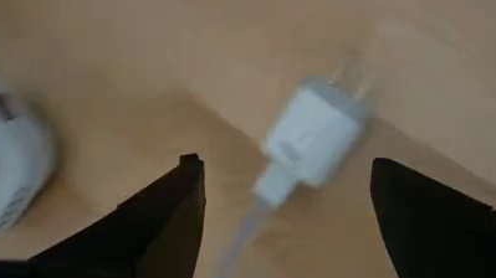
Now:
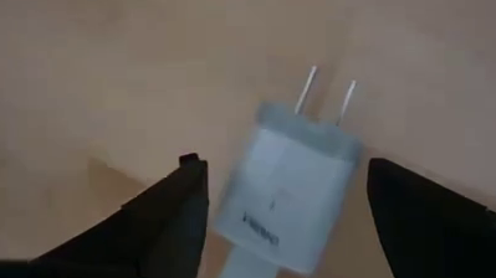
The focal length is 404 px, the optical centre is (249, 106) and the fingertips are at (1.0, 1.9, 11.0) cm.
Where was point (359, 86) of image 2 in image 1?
[378, 72]
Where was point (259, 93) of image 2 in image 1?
[304, 62]
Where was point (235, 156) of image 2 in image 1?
[280, 101]
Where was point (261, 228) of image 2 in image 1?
[291, 152]
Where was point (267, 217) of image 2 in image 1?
[296, 146]
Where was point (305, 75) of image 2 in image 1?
[340, 57]
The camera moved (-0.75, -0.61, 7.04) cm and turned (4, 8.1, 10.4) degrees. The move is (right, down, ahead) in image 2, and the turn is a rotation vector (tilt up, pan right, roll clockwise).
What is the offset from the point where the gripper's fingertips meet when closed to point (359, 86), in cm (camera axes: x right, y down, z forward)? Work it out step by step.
Same point in image 1: (378, 72)
Lens distortion: small
Corrected for the turn = (378, 72) rotated by (-4, -8.1, -10.4) degrees = (312, 84)
Shift in x = 312 − 359 = -47 px
Pixels from centre = 312 − 249 = 63 px
Depth = (focal length × move right − pixels from centre × move ahead) ÷ shift = (404 × (-0.75) − 63 × 7.04) ÷ (-47) = (-303 − 443.52) ÷ (-47) = -746.52 ÷ (-47) = 15.9 cm
Right of the camera = (x − centre x) × depth ÷ focal length = (359 − 249) × 15.9 ÷ 404 = 4.3 cm
Down from the camera = (y − centre y) × depth ÷ focal length = (86 − 106) × 15.9 ÷ 404 = -0.8 cm
Offset = (right, down, depth) − fingertips = (4.3, -0.8, 15.9) − (1.0, 1.9, 11.0) = (3.3, -2.7, 4.9) cm
Is that point where the fingertips would close? no
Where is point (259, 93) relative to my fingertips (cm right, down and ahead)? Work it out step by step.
Same point in image 1: (304, 62)
Lens distortion: small, but the point shifts too little to triangulate reliably
Depth by eye ≈ 16.5 cm
Right of the camera = (x − centre x) × depth ÷ focal length = (259 − 249) × 16.5 ÷ 404 = 0.4 cm
Down from the camera = (y − centre y) × depth ÷ focal length = (93 − 106) × 16.5 ÷ 404 = -0.5 cm
Offset = (right, down, depth) − fingertips = (0.4, -0.5, 16.5) − (1.0, 1.9, 11.0) = (-0.6, -2.4, 5.5) cm
Is that point where the fingertips would close? no
